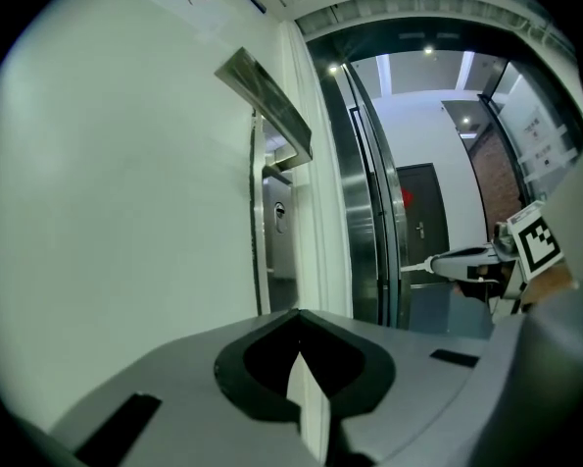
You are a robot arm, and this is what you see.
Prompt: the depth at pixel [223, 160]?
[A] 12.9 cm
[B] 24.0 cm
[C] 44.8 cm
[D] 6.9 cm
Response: A

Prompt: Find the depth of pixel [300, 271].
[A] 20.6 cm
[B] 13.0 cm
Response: A

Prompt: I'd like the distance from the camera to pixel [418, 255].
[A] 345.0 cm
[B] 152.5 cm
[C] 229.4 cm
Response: C

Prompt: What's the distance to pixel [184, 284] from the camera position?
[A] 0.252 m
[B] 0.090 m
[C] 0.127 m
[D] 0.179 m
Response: B

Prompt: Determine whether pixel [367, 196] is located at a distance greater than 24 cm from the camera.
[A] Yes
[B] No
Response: A

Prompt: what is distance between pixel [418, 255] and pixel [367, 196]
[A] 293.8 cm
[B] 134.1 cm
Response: A

